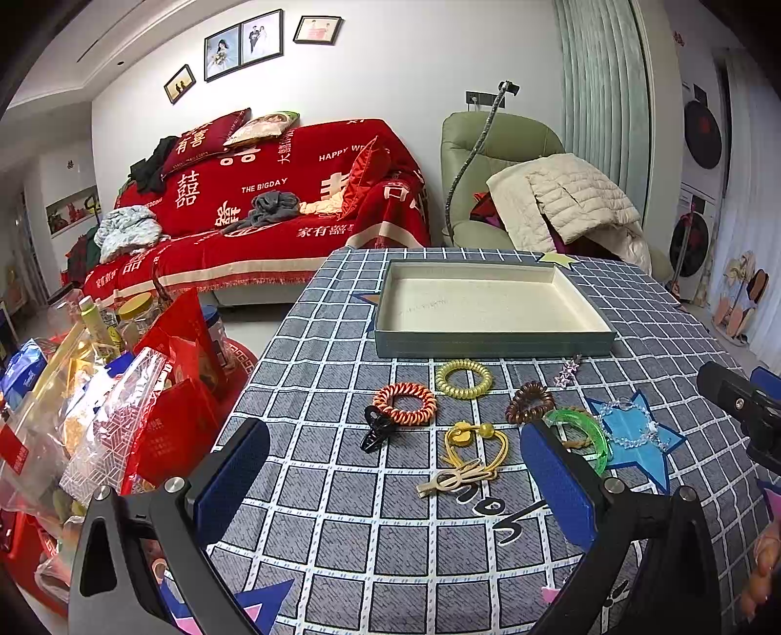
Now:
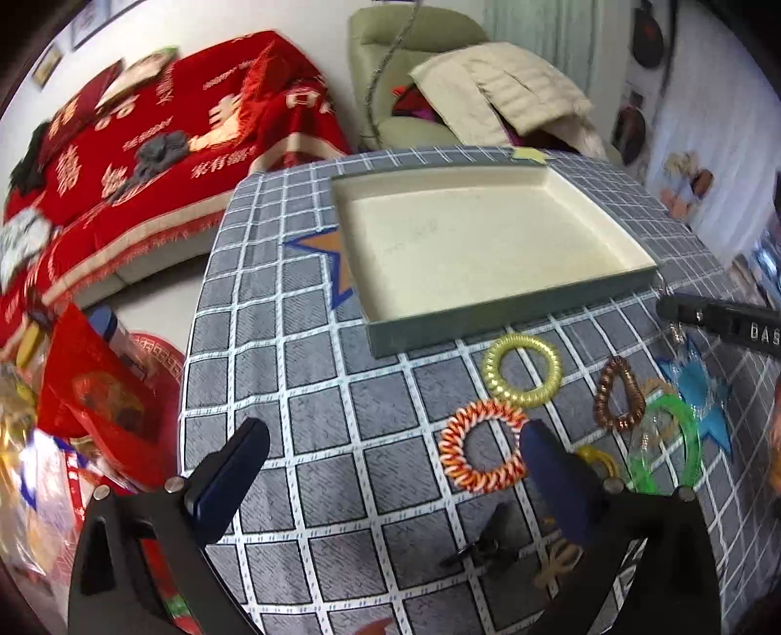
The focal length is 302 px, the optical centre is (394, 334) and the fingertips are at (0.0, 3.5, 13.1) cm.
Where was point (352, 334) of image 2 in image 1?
[371, 345]
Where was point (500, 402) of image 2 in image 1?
[438, 389]
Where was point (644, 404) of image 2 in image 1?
[545, 410]
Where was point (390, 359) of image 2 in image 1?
[387, 359]
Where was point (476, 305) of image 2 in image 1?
[444, 333]
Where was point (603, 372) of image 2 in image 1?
[520, 388]
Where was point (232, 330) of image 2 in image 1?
[306, 330]
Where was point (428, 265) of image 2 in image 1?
[433, 320]
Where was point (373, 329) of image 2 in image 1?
[379, 336]
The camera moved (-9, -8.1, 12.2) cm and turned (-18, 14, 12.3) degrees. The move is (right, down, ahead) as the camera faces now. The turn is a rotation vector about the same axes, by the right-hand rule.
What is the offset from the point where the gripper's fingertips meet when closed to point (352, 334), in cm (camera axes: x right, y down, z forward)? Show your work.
Match in image 1: (371, 345)
Lens distortion: small
Without the rotation = (371, 345) rotated by (18, -14, -12.3) degrees = (284, 260)
Parallax in y = 260 − 334 = -74 px
Pixels from centre = 260 − 334 = -74 px
Depth = (focal length × move down − pixels from centre × move ahead) / parallax = (302 × (-8.1) − (-74) × 12.2) / (-74) = (-2446.2 − (-902.8)) / (-74) = -1543.4 / (-74) = 20.9 cm
Right of the camera = (x − centre x) × depth / focal length = (352 − 394) × 20.9 / 302 = -2.9 cm
Down from the camera = (y − centre y) × depth / focal length = (334 − 334) × 20.9 / 302 = 0.0 cm
Offset = (right, down, depth) − fingertips = (-2.9, 0.0, 20.9) − (0.0, 3.5, 13.1) = (-2.9, -3.5, 7.8) cm
Would closing now pinch that exact spot? no
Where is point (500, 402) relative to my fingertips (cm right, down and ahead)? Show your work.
Match in image 1: (438, 389)
Lens distortion: small
Without the rotation = (438, 389) rotated by (18, -14, -12.3) degrees = (364, 291)
Parallax in x = 364 − 500 = -136 px
Pixels from centre = 364 − 394 = -30 px
Depth = (focal length × move right − pixels from centre × move ahead) / parallax = (302 × (-9) − (-30) × 12.2) / (-136) = (-2718 − (-366)) / (-136) = -2352 / (-136) = 17.3 cm
Right of the camera ≈ 6.5 cm
Down from the camera ≈ 4.2 cm
Offset = (right, down, depth) − fingertips = (6.5, 4.2, 17.3) − (0.0, 3.5, 13.1) = (6.5, 0.7, 4.2) cm
Would closing now pinch that exact spot? no
